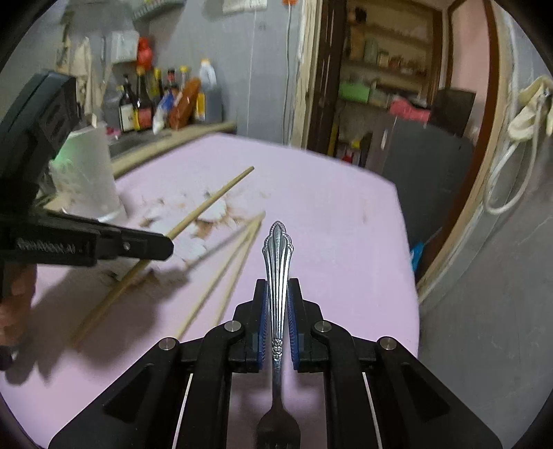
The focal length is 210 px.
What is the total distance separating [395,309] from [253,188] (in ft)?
0.787

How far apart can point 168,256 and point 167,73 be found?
37.43 inches

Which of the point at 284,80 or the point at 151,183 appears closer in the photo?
the point at 151,183

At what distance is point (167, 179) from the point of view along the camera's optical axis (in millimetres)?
316

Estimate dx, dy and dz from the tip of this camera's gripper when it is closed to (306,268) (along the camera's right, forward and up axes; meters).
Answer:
(0.028, 0.062, 0.003)

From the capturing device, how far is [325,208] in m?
0.274

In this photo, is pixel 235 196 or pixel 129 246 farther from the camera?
pixel 235 196

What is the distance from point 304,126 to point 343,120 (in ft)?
4.284

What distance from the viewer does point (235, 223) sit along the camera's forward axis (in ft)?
0.783

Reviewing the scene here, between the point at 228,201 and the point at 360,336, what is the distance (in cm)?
21.8

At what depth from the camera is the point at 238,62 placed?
56.3cm

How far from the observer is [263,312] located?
0.093 metres

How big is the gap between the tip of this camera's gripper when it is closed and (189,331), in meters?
0.072

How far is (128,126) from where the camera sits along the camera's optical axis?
0.631 metres

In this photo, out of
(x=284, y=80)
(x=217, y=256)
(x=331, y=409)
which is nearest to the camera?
(x=331, y=409)

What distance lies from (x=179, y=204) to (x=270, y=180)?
0.465ft

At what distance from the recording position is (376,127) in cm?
112.6

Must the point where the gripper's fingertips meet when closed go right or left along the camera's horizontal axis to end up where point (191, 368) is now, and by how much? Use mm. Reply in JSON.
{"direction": "left", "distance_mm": 33}

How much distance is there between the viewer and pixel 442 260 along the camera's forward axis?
685mm

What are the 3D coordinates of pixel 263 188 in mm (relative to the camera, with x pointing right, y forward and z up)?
(-15, 303, 61)

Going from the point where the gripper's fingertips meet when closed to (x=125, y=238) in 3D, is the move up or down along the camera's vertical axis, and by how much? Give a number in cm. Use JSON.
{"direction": "up", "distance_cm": 3.1}

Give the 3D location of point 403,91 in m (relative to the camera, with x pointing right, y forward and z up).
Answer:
(1.077, 1.234, 1.161)

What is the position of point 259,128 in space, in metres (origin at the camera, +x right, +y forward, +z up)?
(-0.052, 0.694, 0.365)

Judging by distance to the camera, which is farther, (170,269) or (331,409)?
(170,269)

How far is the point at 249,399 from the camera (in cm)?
9.9

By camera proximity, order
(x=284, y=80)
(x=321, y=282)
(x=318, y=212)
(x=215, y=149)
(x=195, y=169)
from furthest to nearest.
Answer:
1. (x=284, y=80)
2. (x=215, y=149)
3. (x=195, y=169)
4. (x=318, y=212)
5. (x=321, y=282)

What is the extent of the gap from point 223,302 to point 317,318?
92 mm
